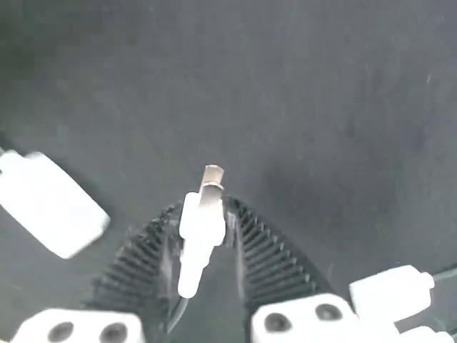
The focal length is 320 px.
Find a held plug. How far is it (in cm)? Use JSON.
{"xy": [201, 232], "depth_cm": 11.5}
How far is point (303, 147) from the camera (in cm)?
20.4
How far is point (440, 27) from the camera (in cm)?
19.3
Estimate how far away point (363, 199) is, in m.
0.223
